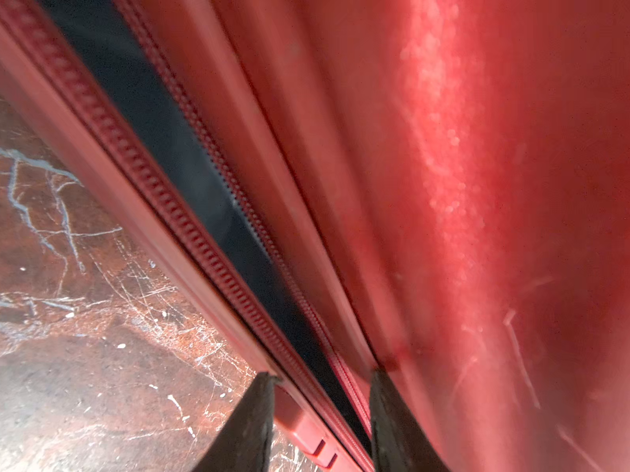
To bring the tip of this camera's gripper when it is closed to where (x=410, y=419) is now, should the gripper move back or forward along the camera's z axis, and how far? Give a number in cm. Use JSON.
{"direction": "back", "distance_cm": 2.6}

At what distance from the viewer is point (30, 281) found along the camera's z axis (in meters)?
0.126

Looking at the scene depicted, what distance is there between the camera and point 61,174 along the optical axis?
131 millimetres

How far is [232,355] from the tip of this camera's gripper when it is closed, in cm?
13.6

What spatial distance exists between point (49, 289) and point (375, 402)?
0.157 metres

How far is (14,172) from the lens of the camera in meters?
0.120

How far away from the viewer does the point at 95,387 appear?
5.77 inches

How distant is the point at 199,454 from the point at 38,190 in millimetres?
187

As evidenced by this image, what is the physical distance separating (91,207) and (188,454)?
0.167 metres

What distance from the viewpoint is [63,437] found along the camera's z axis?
0.138 meters

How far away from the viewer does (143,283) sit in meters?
0.160

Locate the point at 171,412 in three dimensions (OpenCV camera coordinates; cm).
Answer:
(-9.5, 10.9, 17.7)

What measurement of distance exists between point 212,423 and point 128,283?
0.119 m

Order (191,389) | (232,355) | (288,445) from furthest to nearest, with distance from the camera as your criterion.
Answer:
(288,445), (232,355), (191,389)

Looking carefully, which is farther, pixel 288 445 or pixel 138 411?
pixel 288 445

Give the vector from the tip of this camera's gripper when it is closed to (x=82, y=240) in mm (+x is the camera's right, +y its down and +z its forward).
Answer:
(-121, -48, 43)

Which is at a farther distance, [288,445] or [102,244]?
[288,445]

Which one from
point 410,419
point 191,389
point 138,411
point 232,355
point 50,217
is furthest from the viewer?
point 232,355

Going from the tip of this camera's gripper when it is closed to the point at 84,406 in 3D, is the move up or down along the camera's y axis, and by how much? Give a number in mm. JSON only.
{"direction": "down", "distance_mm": 35}

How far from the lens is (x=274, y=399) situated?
10.0 cm

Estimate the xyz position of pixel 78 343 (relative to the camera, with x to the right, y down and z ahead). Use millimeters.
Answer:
(-123, 52, 140)

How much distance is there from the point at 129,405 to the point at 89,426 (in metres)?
0.018

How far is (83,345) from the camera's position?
142 millimetres

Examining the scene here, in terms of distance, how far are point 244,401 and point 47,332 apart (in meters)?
0.121

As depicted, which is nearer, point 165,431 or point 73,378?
point 73,378

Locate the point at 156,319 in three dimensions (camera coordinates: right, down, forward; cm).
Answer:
(-9.8, 4.8, 16.7)

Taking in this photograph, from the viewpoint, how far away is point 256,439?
2.90 inches
